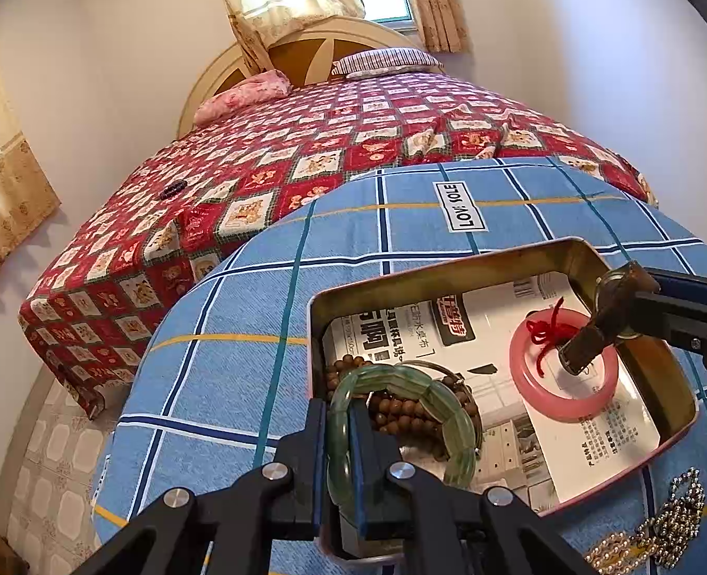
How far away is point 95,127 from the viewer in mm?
1576

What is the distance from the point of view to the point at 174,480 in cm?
14.7

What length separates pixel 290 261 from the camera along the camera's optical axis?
0.285m

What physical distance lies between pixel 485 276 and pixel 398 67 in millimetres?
1824

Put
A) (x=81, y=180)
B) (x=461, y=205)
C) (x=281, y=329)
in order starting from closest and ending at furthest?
(x=281, y=329) < (x=461, y=205) < (x=81, y=180)

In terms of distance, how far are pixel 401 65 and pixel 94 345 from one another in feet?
6.338

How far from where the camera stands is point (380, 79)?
1450mm

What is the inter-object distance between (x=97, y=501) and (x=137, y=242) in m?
0.484

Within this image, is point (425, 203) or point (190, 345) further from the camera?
point (425, 203)

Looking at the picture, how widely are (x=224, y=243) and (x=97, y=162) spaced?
2217mm

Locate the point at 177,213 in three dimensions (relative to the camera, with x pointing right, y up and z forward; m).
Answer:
(-0.326, 0.147, 0.525)

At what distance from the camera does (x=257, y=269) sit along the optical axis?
286 mm

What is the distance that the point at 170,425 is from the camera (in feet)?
0.581

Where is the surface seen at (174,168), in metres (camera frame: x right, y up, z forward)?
(-0.597, 0.425, 0.915)

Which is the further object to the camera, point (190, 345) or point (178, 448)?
point (190, 345)

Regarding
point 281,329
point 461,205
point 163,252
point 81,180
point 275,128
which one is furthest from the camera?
point 81,180

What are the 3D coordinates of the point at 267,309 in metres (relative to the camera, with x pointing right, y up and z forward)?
(-0.068, -0.017, 0.247)

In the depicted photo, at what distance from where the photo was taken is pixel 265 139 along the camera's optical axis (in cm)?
80.1

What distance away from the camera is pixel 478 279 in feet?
0.672

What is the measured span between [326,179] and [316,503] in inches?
17.33

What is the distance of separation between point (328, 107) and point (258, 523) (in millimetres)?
1155

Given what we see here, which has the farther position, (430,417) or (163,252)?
(163,252)

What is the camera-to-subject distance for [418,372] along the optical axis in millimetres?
123
